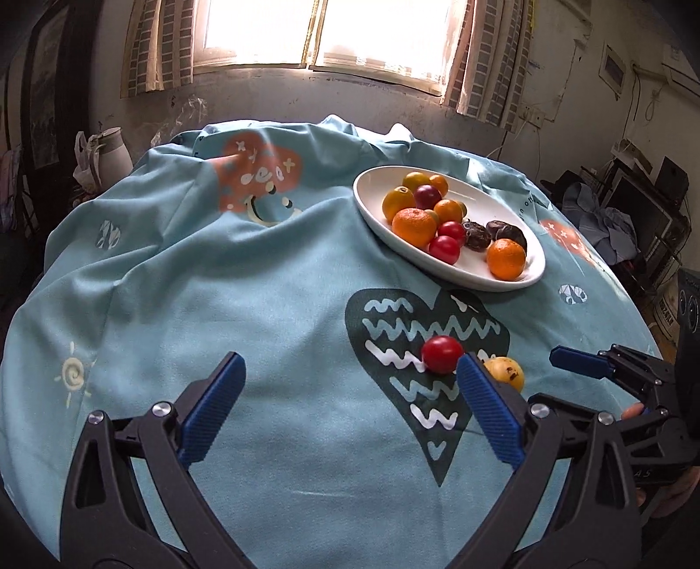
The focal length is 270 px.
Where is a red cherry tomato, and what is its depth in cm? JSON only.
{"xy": [441, 352], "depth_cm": 17.1}
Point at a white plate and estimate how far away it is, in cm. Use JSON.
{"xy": [477, 206], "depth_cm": 37.8}
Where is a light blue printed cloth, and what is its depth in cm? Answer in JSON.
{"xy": [346, 457], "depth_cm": 12.9}
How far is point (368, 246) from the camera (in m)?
0.25
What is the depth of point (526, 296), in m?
0.25
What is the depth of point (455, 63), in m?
0.69
